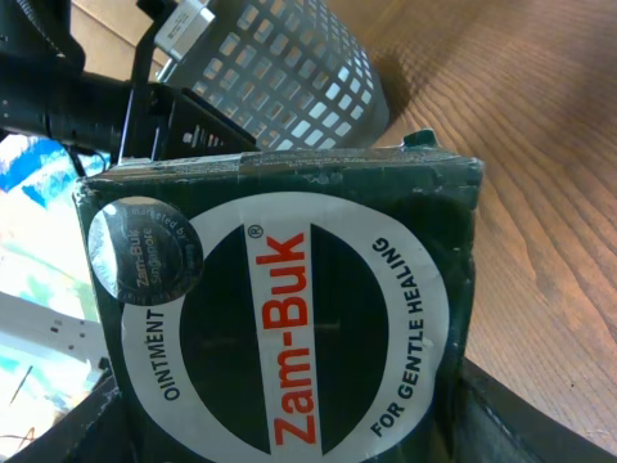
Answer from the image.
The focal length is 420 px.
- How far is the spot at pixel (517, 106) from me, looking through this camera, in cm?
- roughly 40.0 cm
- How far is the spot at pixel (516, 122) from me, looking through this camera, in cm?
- roughly 39.0 cm
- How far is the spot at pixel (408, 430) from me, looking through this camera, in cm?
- roughly 7.5 cm
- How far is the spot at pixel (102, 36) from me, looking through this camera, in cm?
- roughly 75.5 cm
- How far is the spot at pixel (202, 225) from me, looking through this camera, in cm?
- roughly 5.9 cm
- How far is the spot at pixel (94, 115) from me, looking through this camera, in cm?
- roughly 27.9 cm
